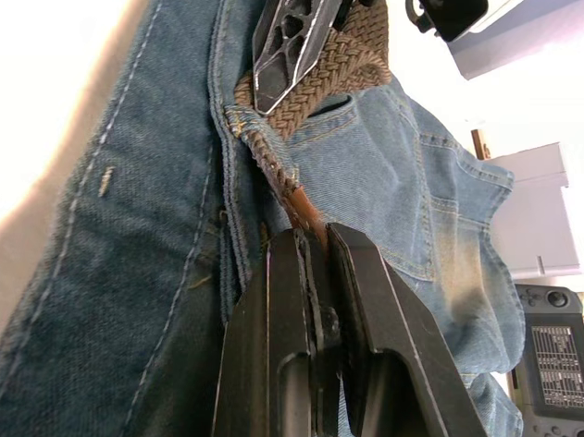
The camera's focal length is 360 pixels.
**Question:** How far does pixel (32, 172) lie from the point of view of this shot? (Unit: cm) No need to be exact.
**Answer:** 9 cm

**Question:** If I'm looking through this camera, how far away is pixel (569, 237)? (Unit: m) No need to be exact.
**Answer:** 0.51 m

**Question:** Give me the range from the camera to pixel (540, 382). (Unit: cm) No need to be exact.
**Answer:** 51 cm

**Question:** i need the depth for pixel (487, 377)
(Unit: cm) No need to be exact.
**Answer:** 31 cm

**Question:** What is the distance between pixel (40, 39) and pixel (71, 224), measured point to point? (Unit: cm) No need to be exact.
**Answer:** 5 cm

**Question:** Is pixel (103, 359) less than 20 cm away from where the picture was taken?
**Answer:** yes

